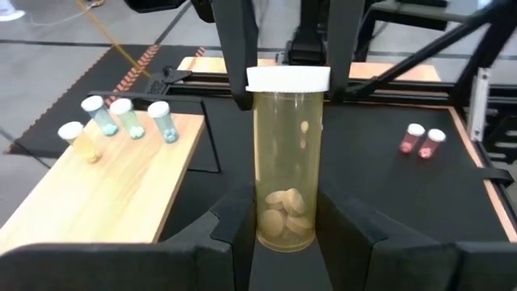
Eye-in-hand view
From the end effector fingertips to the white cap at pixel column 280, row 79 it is 0.052 m.
